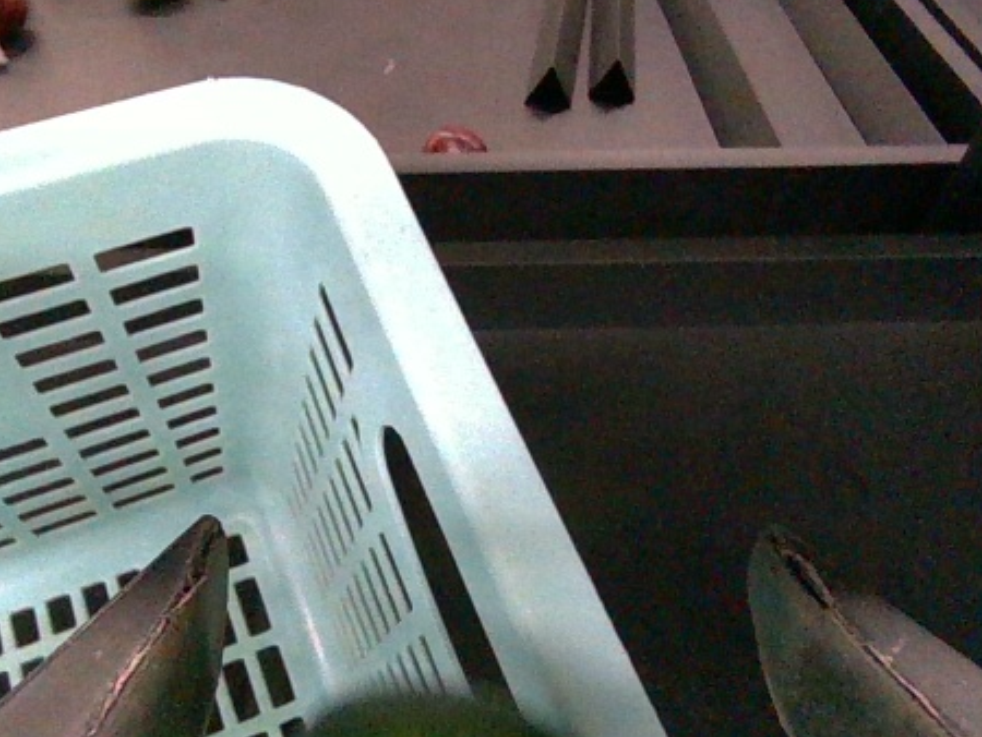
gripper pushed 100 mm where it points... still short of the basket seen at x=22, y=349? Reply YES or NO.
YES
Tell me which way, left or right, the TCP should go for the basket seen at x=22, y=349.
left
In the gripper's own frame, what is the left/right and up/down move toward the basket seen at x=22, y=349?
115 mm left, 47 mm down
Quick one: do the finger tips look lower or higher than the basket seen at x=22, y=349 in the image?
lower
